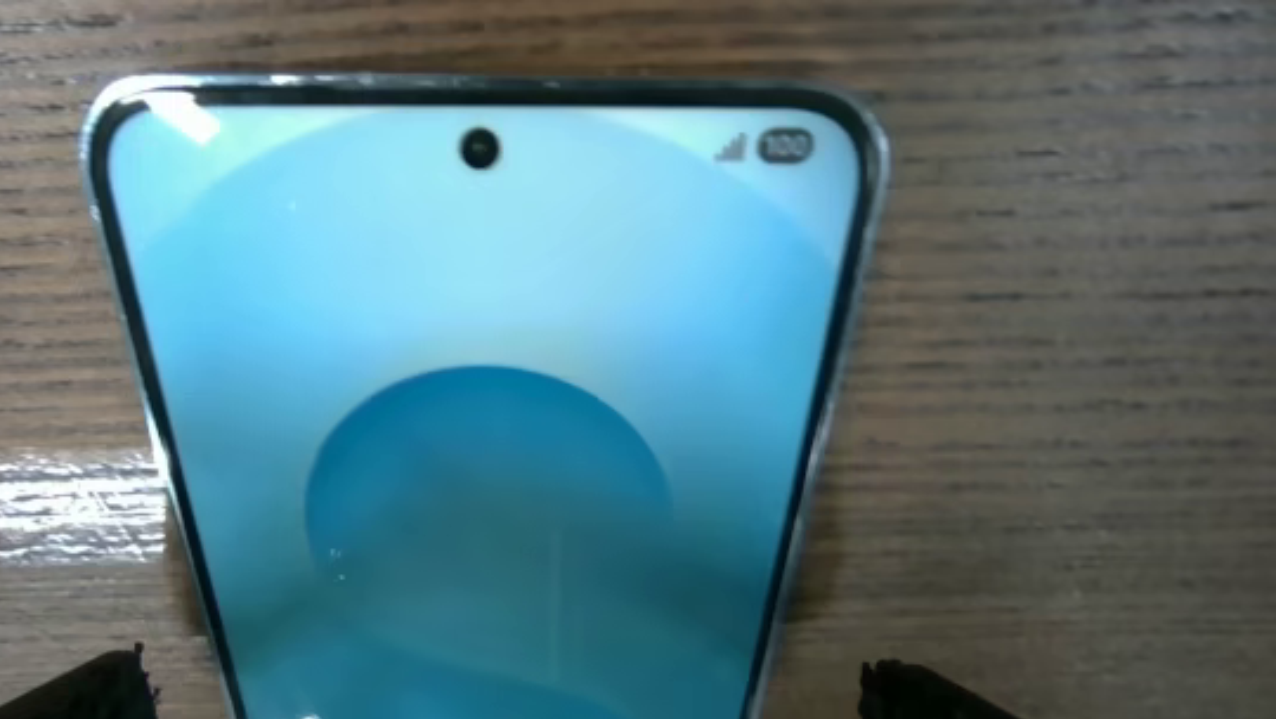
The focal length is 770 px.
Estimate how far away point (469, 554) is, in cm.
9.3
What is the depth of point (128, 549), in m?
0.100
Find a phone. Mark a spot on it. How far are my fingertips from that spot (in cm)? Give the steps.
Where the fingertips would meet: at (516, 698), depth ≈ 9.5 cm
Phone: at (487, 287), depth ≈ 7.5 cm
Ahead = object depth - fingertip depth = 7.5 - 9.5 = -2.0 cm
Right of the fingertips ≈ -0.3 cm
Down from the fingertips ≈ -4.7 cm
Distance = √(ahead² + right² + down²) = √((-2.0)² + (-0.3)² + (-4.7)²) = 5.1 cm
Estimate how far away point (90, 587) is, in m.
0.103
